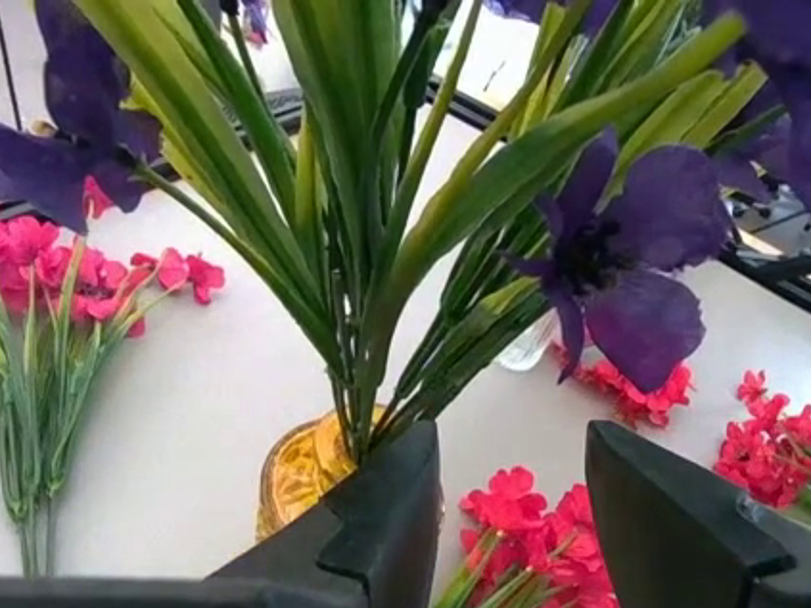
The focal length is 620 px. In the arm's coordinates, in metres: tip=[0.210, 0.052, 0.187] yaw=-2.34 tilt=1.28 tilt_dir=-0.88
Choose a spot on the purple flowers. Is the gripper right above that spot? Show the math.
Purple flowers: pixel (614, 271)
Going straight down, the gripper lands at: (513, 460)
Error right in the image: about -0.002 m
Error up in the image: about -0.001 m
Image right, in the arm's axes = (cos(yaw), sin(yaw)) = (cos(-2.34), sin(-2.34)) = (-0.696, -0.718)
Image up, in the arm's axes = (-sin(yaw), cos(yaw)) = (0.718, -0.696)
Move = error right * image right + error up * image up = -0.002 * (-0.696, -0.718) + (-0.001) * (0.718, -0.696) = (0.001, 0.002) m
Target = tip + move = (0.210, 0.052) + (0.001, 0.002) = (0.211, 0.054) m
Distance to move = sqrt(0.001^2 + 0.002^2) = 0.002 m
Lined up (within 0.02 m)? 0.002 < 0.02, so yes
